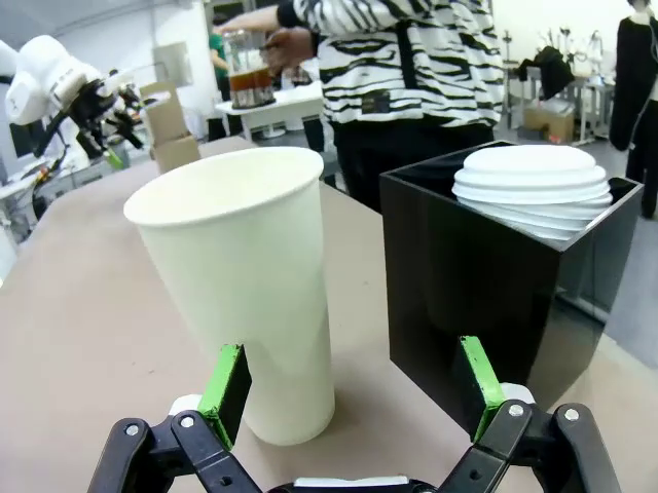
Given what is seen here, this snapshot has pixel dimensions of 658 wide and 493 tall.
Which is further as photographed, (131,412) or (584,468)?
(131,412)

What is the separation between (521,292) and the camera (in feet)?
0.444

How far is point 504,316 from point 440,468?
0.337ft

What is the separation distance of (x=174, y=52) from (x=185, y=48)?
21.2 cm

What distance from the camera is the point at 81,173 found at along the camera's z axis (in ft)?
6.252

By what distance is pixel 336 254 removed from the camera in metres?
0.405

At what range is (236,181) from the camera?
0.601ft

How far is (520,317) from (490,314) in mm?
17

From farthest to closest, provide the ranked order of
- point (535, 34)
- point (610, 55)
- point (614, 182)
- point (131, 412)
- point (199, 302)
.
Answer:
point (535, 34)
point (610, 55)
point (131, 412)
point (614, 182)
point (199, 302)

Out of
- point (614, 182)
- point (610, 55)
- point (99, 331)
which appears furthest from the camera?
point (610, 55)

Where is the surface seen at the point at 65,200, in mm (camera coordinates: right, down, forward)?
(-727, -148, 844)

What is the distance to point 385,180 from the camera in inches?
7.58

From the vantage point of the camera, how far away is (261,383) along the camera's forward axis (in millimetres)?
174

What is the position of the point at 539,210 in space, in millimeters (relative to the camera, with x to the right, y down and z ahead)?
(93, -20, 148)

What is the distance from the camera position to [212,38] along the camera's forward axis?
3854 millimetres

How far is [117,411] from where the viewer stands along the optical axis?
0.242 m

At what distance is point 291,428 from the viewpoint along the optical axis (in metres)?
0.202

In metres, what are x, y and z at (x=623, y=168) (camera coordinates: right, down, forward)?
(3.003, -0.873, 2.903)

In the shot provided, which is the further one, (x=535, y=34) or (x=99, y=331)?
(x=535, y=34)

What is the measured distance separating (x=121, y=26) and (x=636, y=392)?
7132 millimetres

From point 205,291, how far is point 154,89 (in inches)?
28.86

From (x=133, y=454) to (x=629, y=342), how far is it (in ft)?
5.812
